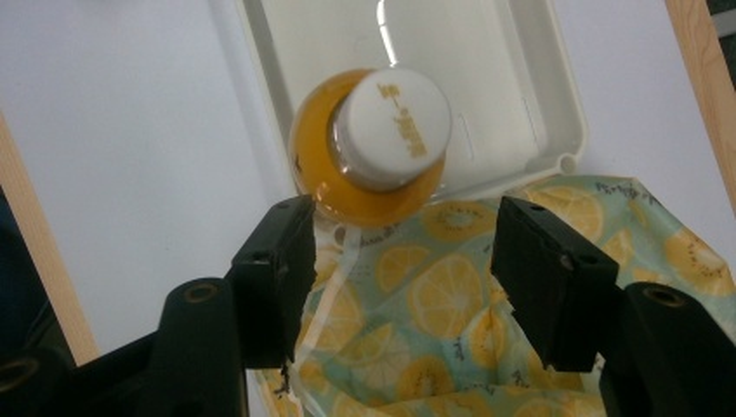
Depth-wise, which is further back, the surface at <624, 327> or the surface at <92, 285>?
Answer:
the surface at <92, 285>
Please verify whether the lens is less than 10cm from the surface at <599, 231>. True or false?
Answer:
false
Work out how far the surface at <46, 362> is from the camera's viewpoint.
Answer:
5.5cm
